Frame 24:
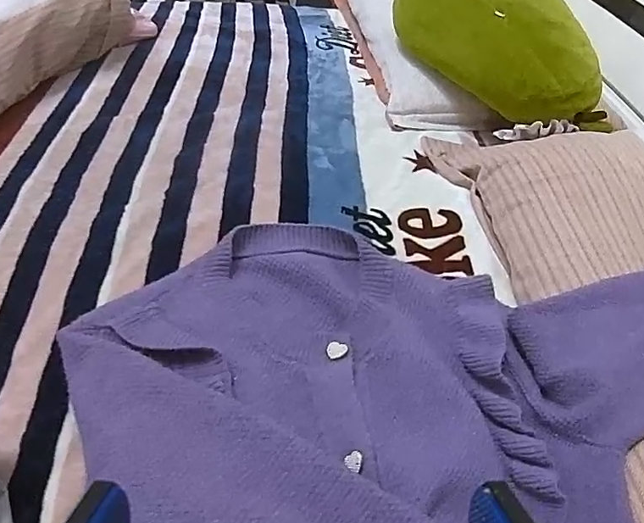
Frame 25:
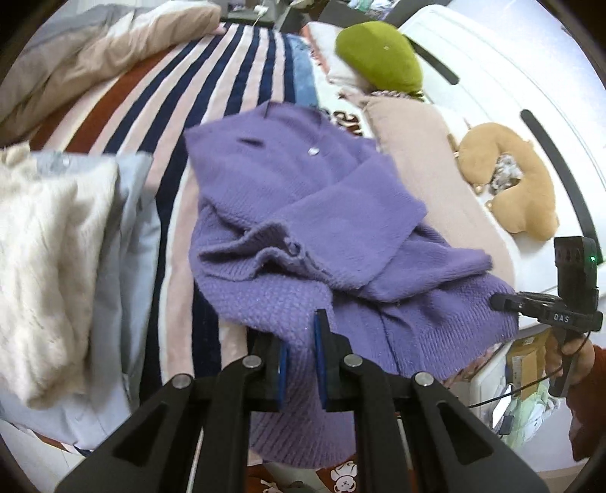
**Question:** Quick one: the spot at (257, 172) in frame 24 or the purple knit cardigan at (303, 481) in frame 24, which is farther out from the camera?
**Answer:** spot at (257, 172) in frame 24

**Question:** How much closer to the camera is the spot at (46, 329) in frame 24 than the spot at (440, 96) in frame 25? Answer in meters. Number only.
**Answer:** 0.25

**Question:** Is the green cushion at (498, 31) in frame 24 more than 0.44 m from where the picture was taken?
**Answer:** Yes.

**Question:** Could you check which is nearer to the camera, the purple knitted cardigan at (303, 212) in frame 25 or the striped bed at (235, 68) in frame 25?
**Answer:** purple knitted cardigan

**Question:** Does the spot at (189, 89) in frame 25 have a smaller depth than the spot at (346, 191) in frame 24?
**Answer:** Yes.

